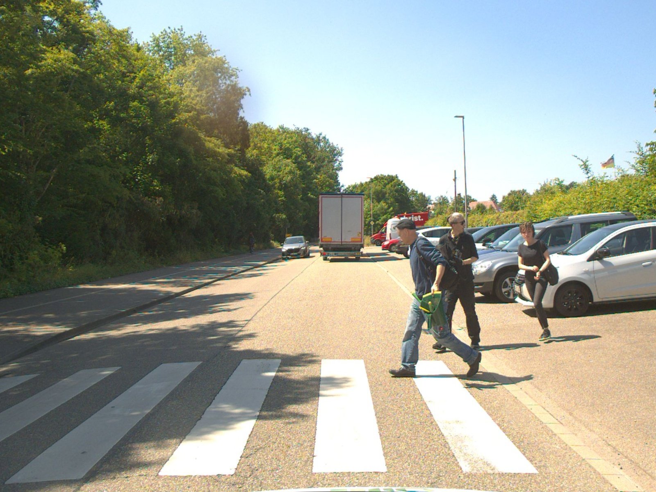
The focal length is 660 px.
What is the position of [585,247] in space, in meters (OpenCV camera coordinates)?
(4.53, 0.03, 11.54)

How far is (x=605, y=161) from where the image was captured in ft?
149

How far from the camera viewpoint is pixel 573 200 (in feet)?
80.9

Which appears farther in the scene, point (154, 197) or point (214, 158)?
point (214, 158)

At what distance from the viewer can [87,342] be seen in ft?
37.2

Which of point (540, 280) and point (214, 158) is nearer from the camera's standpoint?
point (540, 280)

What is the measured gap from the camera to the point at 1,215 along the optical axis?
2077cm

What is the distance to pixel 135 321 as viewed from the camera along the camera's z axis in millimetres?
13837

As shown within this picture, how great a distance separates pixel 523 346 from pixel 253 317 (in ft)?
18.4

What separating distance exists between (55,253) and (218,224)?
29401mm

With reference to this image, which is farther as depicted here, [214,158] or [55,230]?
[214,158]

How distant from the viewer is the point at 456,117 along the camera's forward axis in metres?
42.6

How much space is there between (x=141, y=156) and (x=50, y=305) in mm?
21356

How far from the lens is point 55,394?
23.9ft

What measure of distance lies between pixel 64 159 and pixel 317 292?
20.0 m

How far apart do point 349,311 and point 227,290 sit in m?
7.64

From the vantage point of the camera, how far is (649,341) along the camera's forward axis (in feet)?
27.8

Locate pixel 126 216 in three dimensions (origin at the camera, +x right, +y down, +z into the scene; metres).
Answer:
(-10.05, -1.39, 33.27)

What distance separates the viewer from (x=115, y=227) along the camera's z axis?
3009cm

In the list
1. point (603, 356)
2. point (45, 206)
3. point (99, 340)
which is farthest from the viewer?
point (45, 206)

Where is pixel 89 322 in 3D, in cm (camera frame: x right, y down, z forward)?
(-467, 142, 1309)

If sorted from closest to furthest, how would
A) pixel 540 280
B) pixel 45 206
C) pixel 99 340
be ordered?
1. pixel 540 280
2. pixel 99 340
3. pixel 45 206

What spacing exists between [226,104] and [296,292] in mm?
48391
